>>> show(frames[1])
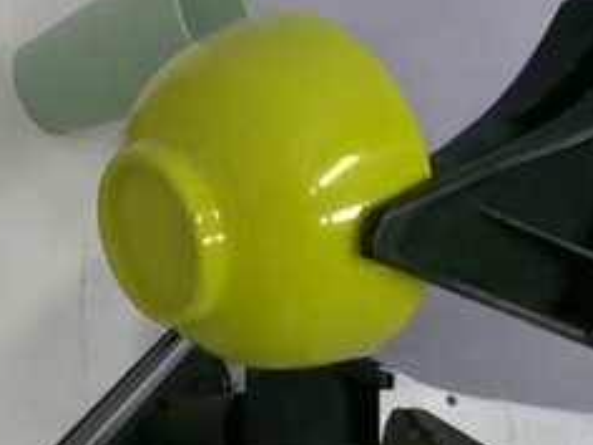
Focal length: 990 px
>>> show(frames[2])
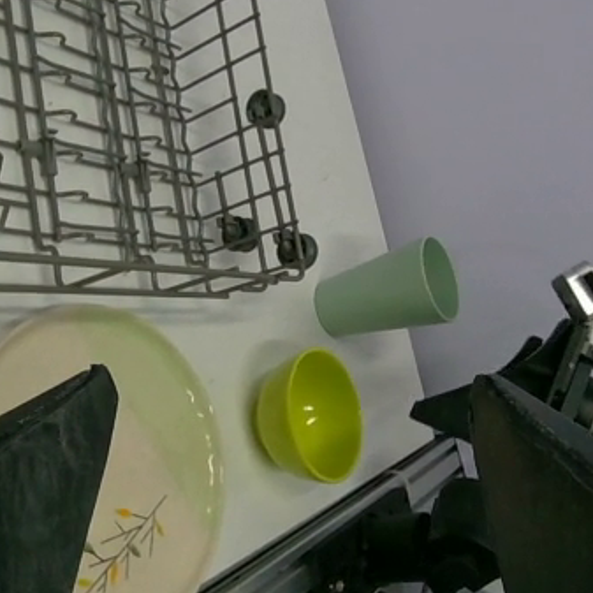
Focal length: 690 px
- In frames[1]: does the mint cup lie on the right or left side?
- Left
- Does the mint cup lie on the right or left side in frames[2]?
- Right
